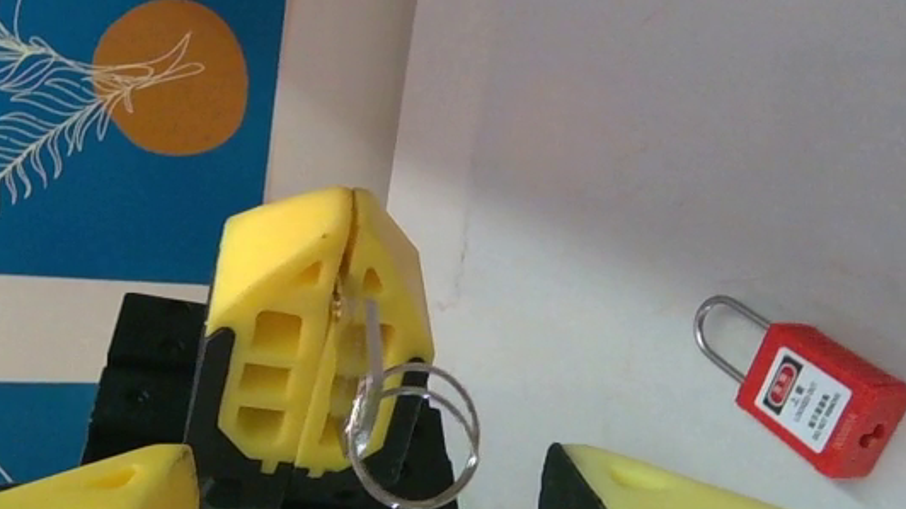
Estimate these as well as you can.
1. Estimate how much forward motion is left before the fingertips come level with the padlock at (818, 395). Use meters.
Looks like 0.120 meters.
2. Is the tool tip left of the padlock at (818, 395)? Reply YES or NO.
YES
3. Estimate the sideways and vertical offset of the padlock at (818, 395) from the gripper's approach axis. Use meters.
Go 0.161 meters right and 0.085 meters down.
